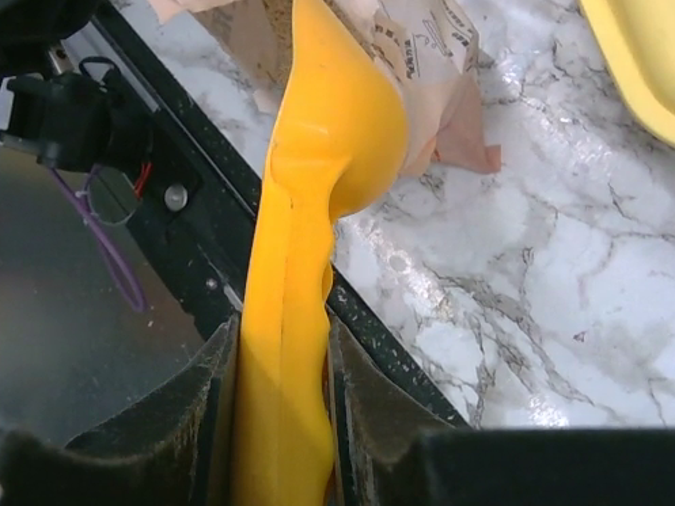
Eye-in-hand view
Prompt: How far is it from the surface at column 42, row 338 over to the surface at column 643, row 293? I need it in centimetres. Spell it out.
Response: sixty-six centimetres

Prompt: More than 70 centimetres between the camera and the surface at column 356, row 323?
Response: no

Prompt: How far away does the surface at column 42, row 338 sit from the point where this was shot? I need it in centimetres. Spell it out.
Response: sixty-six centimetres

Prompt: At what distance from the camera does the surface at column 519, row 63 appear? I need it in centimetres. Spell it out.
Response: forty-one centimetres

